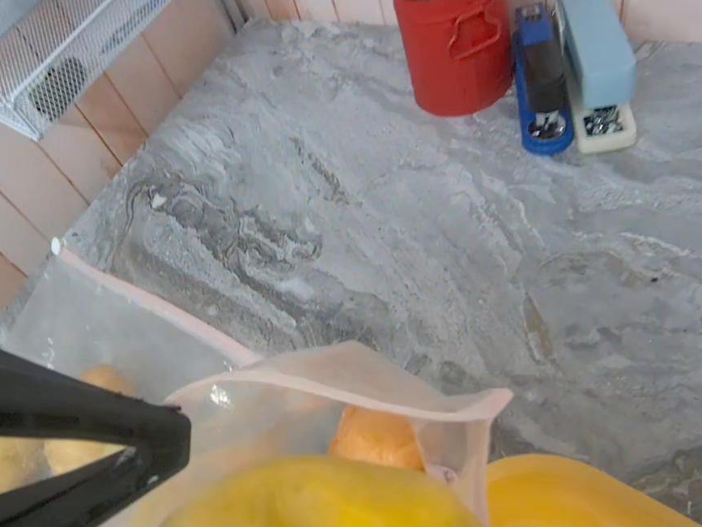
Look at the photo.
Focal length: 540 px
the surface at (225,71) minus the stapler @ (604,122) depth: 9.8 inches
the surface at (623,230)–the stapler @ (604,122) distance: 3.6 inches
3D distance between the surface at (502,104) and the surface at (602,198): 5.3 inches
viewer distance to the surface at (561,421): 14.1 inches
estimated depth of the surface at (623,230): 16.5 inches
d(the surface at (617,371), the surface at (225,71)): 22.3 inches
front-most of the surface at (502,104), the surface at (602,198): the surface at (602,198)
